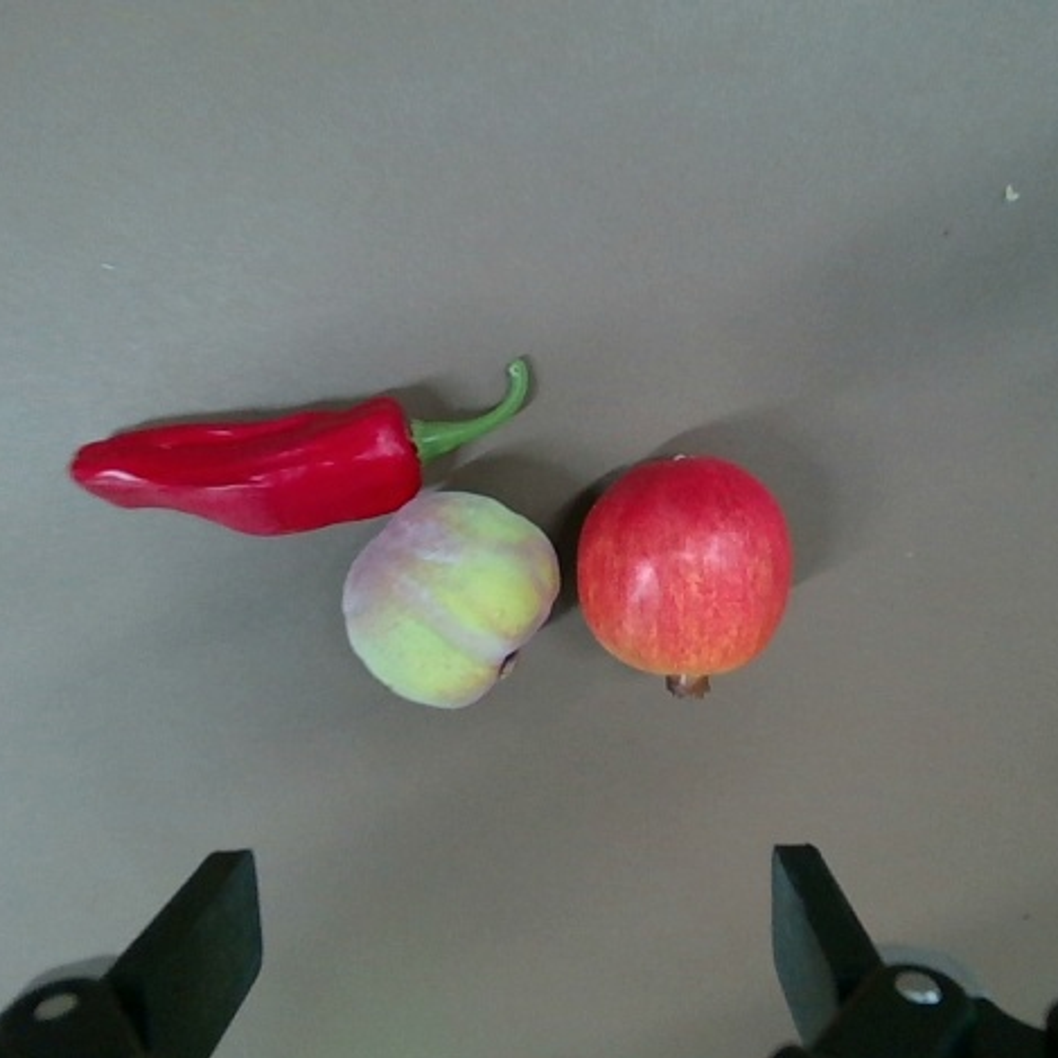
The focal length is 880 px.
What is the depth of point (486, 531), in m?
0.300
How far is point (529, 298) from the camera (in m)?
0.315
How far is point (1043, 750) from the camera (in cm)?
38.1
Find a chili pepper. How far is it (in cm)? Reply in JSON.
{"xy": [265, 465], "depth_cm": 30.6}
